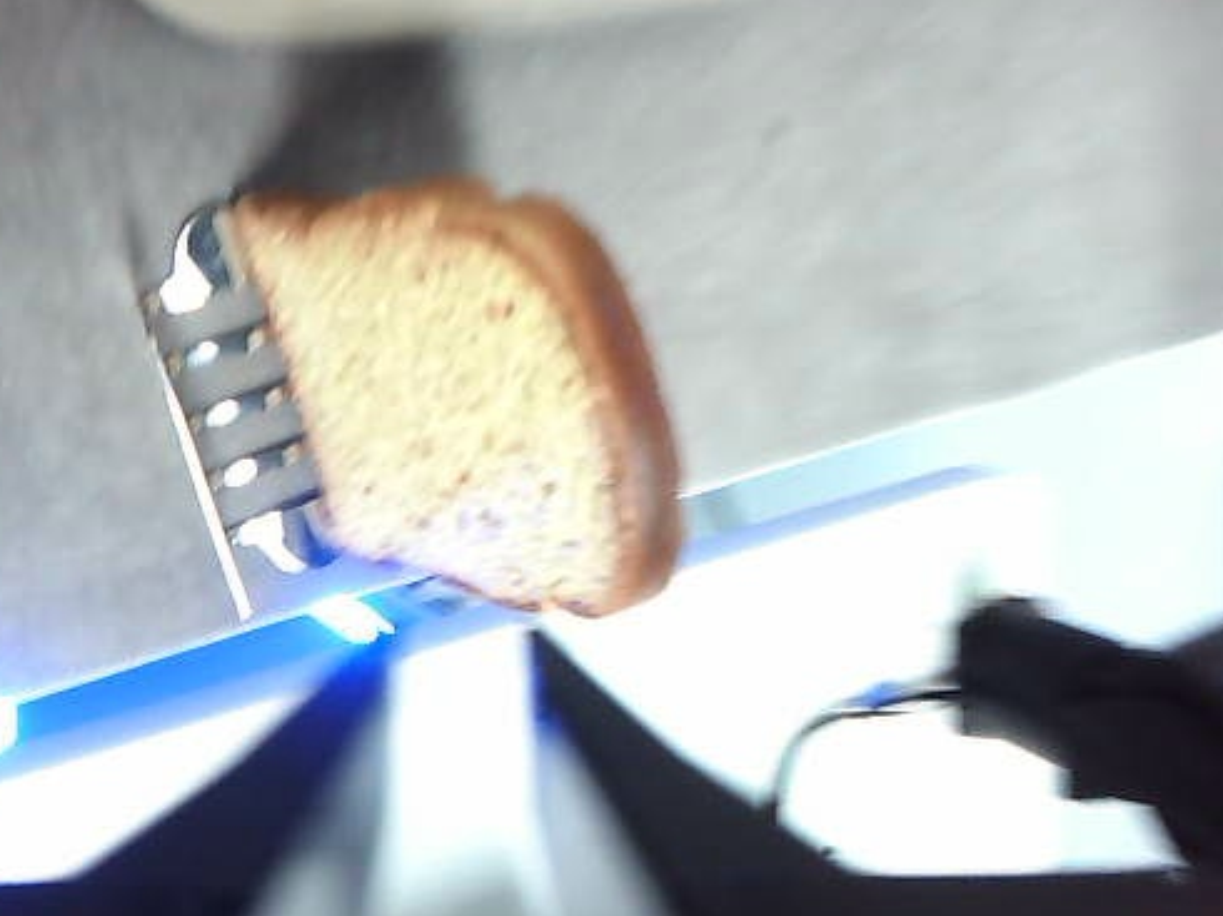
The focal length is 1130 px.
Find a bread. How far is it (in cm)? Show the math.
Pixel: (455, 328)
Endpoints: (406, 187), (540, 608)
Size in pixels = √((540 - 406)² + (608 - 187)²) = 442 px
Physical size ≈ 10.8 cm
Distance from the camera = focal length × physical size / size in pixels = 1130 × 10.8 / 442 = 27.6 cm
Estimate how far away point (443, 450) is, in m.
0.291
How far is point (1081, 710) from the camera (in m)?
0.463
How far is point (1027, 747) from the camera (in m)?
0.490
